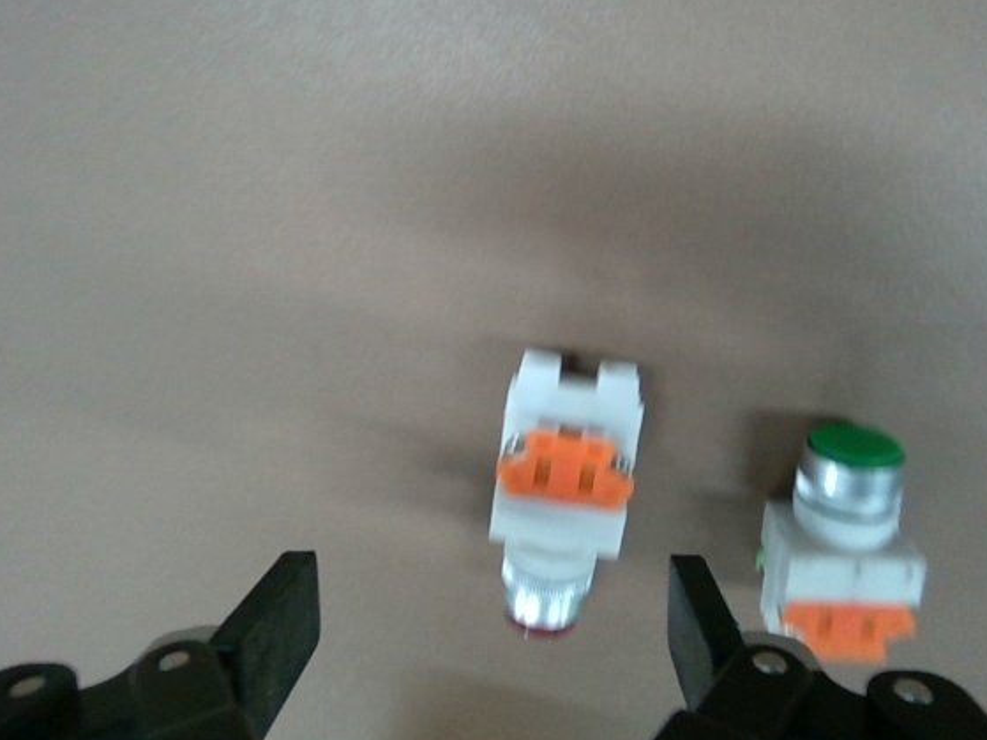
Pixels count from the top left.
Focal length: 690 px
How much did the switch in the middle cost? I can't tell from the photo.
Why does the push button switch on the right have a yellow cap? Its cap is actually green, not yellow.
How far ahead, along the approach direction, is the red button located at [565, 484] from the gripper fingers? 24 mm
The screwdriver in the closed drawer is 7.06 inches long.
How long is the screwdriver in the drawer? The screwdriver in the drawer is 7.06 inches long.
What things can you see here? There are two white push button switches with orange parts, one capped in green and one in red, on a plain beige-grey surface, plus two black gripper fingers.
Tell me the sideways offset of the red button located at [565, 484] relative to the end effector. 19 mm right
